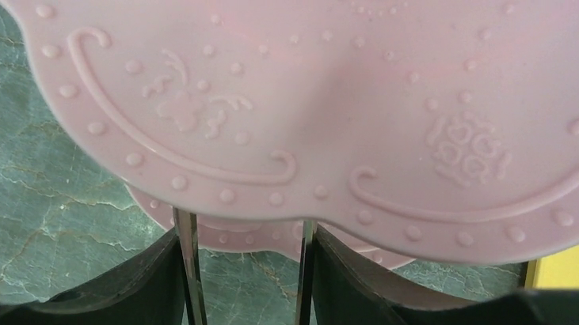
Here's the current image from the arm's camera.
From the wrist camera view, how far is the yellow tray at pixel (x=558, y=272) from the fingertips in mm? Leave out the unit. Answer: 167
